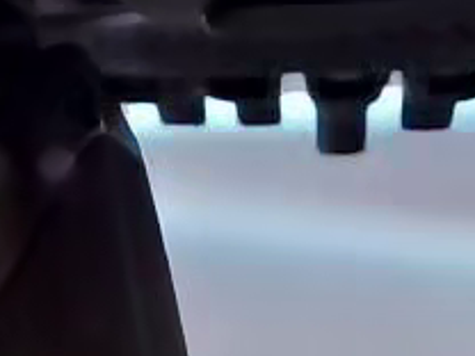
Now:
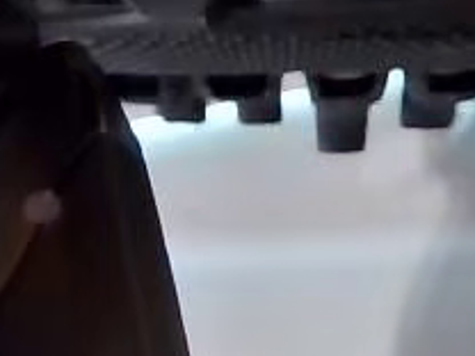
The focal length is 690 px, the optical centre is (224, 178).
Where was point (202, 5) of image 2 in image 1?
on the gripper
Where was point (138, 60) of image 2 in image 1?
on the gripper
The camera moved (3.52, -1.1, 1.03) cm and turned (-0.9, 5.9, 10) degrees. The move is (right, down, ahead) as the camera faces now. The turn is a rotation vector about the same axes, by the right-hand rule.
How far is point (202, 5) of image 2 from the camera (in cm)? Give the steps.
Same point in image 1: it moves with the camera, so can't triangulate
Depth by eye ≈ 7.1 cm
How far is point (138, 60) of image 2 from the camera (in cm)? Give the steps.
Same point in image 1: it moves with the camera, so can't triangulate
Depth by eye ≈ 9.2 cm
